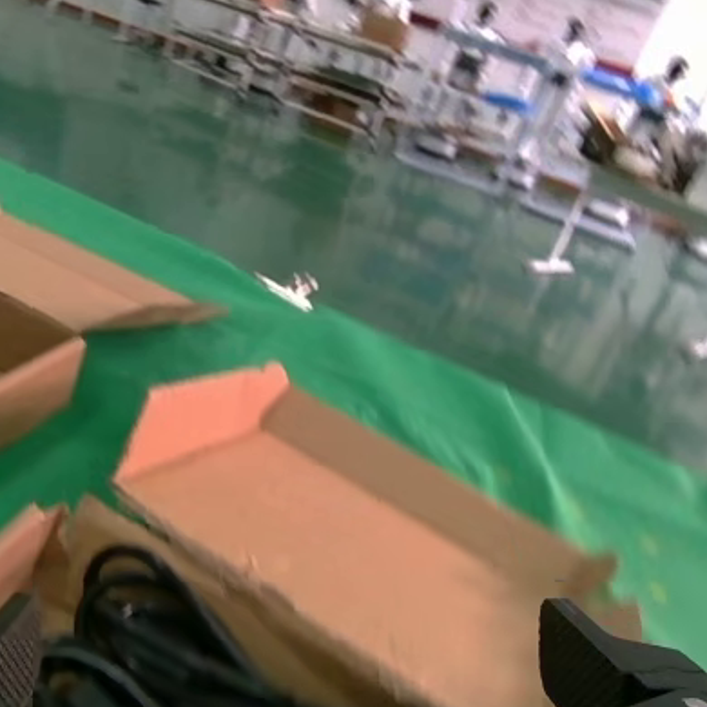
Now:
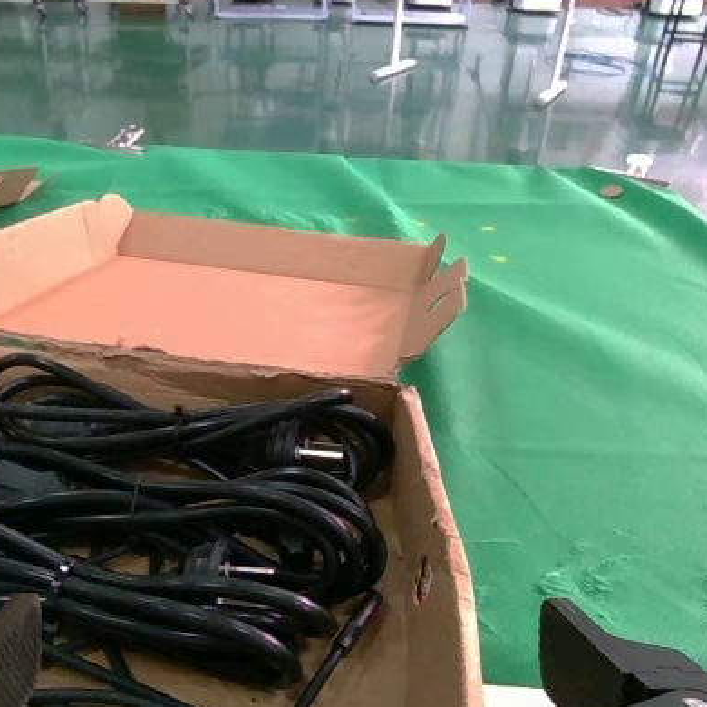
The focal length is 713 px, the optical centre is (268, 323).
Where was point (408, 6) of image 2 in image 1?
[582, 211]
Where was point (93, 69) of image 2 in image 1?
[264, 162]
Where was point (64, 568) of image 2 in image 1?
out of view
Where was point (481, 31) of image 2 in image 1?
[645, 258]
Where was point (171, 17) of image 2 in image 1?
[354, 142]
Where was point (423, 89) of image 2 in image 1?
[567, 291]
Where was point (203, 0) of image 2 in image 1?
[388, 139]
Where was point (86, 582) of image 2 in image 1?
out of view
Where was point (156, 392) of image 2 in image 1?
[268, 647]
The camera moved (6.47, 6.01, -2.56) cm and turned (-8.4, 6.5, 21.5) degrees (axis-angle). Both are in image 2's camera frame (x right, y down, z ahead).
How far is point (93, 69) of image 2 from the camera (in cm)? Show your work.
Match in image 1: (264, 162)
Lens distortion: small
With the camera's turn undone = (264, 162) rotated by (8.4, -6.5, -21.5) degrees = (100, 76)
Parallax in x = 100 - 93 = 7 px, too small to triangulate
Depth by eye ≈ 345.4 cm
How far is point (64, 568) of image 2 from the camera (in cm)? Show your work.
Match in image 1: out of view, so can't triangulate
Depth by eye ≈ 26.3 cm
